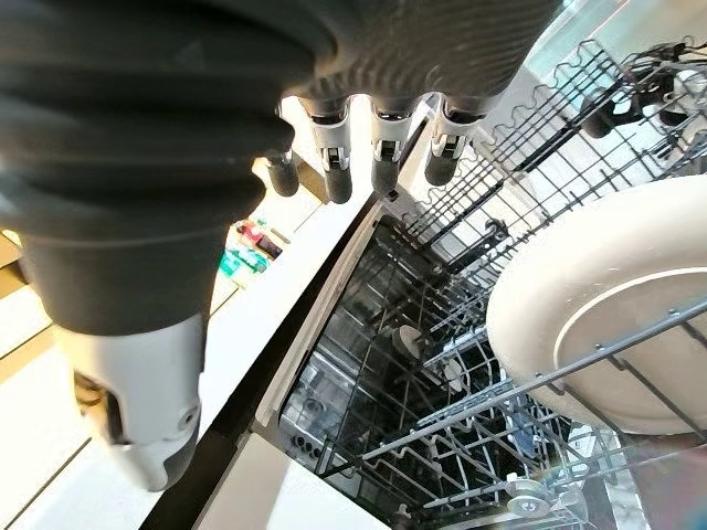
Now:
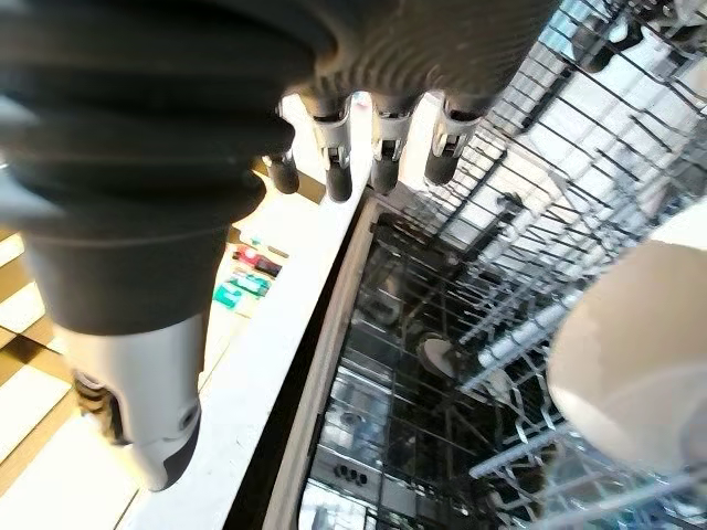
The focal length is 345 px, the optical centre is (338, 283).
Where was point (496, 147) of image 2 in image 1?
[493, 177]
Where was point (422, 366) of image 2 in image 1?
[394, 346]
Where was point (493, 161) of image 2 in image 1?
[488, 188]
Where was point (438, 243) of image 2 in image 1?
[428, 251]
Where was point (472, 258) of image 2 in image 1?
[454, 271]
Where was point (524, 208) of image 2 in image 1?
[507, 234]
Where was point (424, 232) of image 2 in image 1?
[418, 239]
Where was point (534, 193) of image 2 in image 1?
[517, 223]
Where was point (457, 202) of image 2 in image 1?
[452, 217]
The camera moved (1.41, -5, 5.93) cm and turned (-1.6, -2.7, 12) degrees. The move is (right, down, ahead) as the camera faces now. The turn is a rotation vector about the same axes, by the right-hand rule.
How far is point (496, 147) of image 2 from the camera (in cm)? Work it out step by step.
In image 1: (493, 177)
Lens distortion: small
Corrected for the turn = (493, 177) rotated by (1.6, 2.7, -12) degrees = (487, 131)
Shift in y = 131 − 147 = -16 px
Pixels from centre = 131 − 283 = -152 px
Depth = (focal length × move down − pixels from centre × move ahead) / shift = (345 × (-5) − (-152) × 5.93) / (-16) = (-1725 − (-901.36)) / (-16) = -823.64 / (-16) = 51.5 cm
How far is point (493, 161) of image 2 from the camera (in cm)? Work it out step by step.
In image 1: (488, 188)
Lens distortion: small
Corrected for the turn = (488, 188) rotated by (1.6, 2.7, -12) degrees = (484, 144)
Shift in y = 144 − 161 = -17 px
Pixels from centre = 144 − 283 = -139 px
Depth = (focal length × move down − pixels from centre × move ahead) / shift = (345 × (-5) − (-139) × 5.93) / (-17) = (-1725 − (-824.27)) / (-17) = -900.73 / (-17) = 53.0 cm
